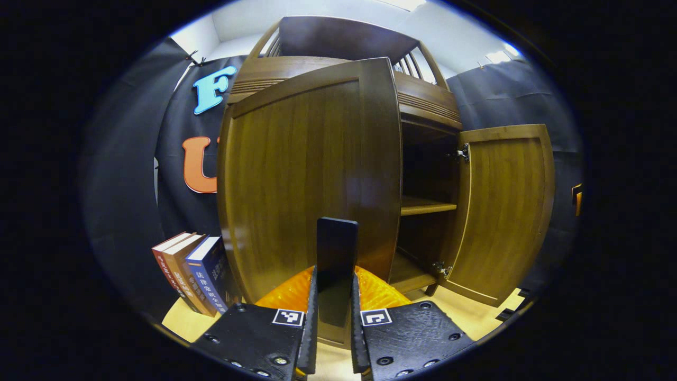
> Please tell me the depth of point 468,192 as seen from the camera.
313 mm
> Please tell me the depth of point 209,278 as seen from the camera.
225 mm
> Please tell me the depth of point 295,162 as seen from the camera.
177 mm
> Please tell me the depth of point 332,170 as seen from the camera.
160 mm
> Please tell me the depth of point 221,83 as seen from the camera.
536 mm
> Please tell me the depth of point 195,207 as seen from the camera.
574 mm
